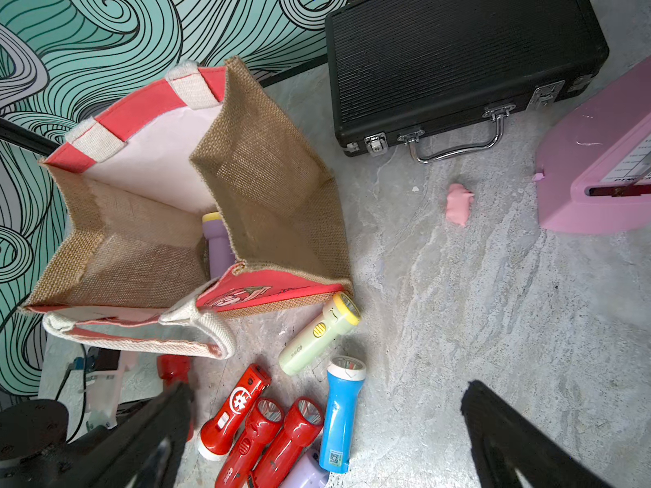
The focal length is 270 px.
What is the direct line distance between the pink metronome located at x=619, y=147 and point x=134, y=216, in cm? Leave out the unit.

46.4

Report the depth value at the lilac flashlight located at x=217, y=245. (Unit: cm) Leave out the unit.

40.1

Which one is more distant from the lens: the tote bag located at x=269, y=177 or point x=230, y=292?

tote bag located at x=269, y=177

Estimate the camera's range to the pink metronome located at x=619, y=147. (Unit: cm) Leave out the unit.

21.8

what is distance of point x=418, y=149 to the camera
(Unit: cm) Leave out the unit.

39.4

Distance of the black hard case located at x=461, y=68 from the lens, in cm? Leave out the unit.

33.6

